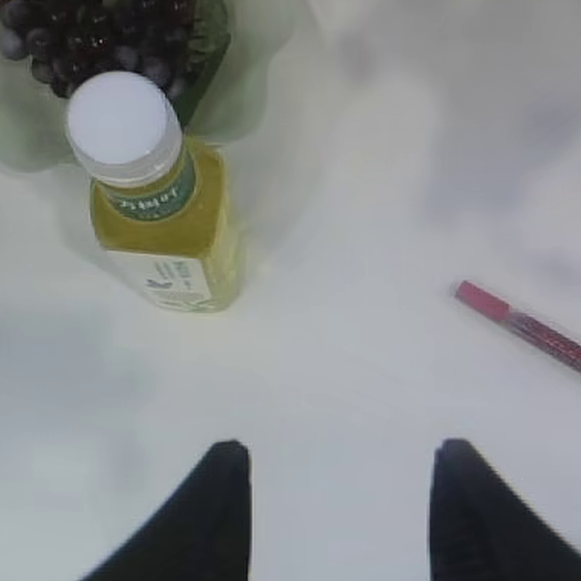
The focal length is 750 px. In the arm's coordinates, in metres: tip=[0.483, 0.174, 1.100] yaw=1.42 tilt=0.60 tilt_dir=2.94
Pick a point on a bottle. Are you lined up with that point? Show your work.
Bottle: at (159, 201)
Going straight down, the gripper lands at: (315, 478)
Error right in the picture ≈ -0.068 m
Error up in the picture ≈ 0.114 m
Picture right, in the arm's axes = (cos(yaw), sin(yaw)) = (cos(1.42), sin(1.42)) = (0.150, 0.989)
Picture up, in the arm's axes = (-sin(yaw), cos(yaw)) = (-0.989, 0.150)
Move = error right × picture right + error up × picture up = -0.068 × (0.150, 0.989) + 0.114 × (-0.989, 0.150) = (-0.123, -0.050) m
Target = tip + move = (0.483, 0.174) + (-0.123, -0.050) = (0.360, 0.124) m
Length of the move = √((-0.123)² + (-0.050)²) = 0.133 m
Lined up (within 0.02 m)? 0.133 ≥ 0.02, so no
